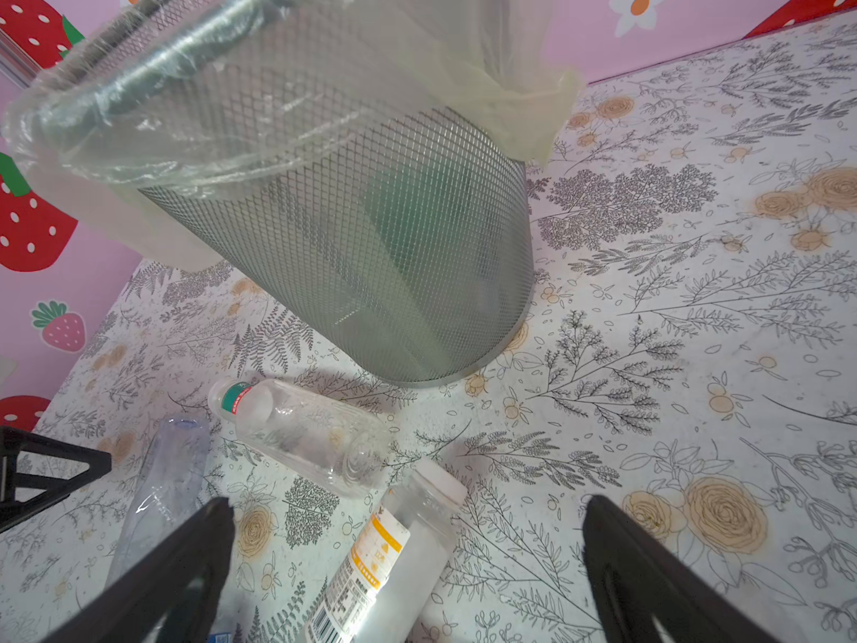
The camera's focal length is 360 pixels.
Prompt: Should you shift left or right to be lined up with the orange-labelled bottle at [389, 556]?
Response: left

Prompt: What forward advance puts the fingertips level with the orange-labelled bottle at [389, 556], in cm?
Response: 7.8

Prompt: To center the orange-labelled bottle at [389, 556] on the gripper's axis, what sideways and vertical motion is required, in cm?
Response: 1.3 to the left, then 14.1 down

